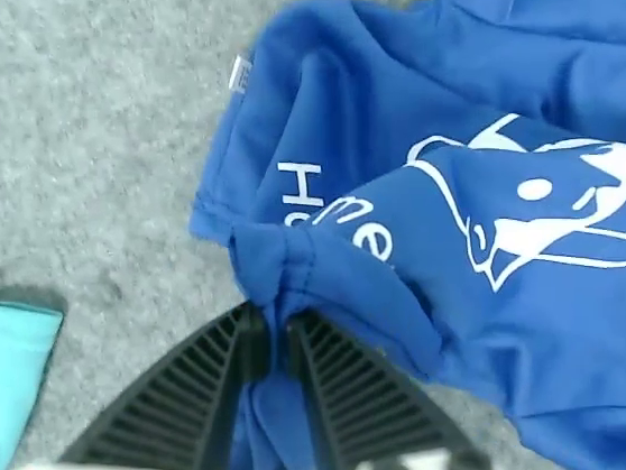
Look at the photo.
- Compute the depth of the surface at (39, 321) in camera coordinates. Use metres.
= 0.226
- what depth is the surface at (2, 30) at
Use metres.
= 0.236
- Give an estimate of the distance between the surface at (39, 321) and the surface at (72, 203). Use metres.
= 0.055
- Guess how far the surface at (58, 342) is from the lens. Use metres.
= 0.235
